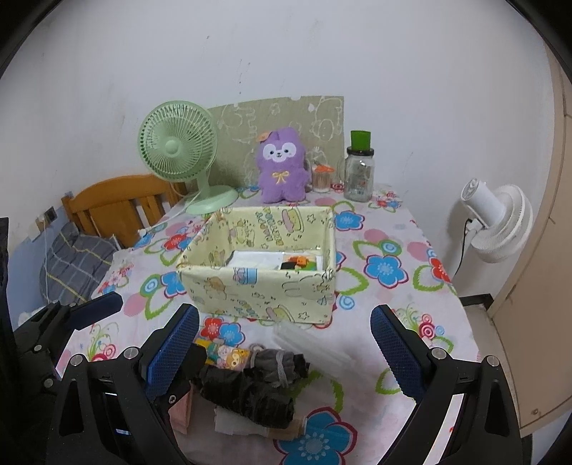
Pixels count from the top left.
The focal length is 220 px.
Where along the depth axis is the spot at (290, 305), counting from the camera?
0.256 m
Say how much deeper the spot at (149, 143) sits than the spot at (222, 424).
0.265 m
Does the gap between the lens and the spot at (457, 204) exceed 0.4 m? (Y/N)
Y
Is the spot at (291, 98) more remote from the camera than the spot at (197, 355)? (Y/N)
Y
How far back from the lens is the spot at (288, 60)?
0.465 m
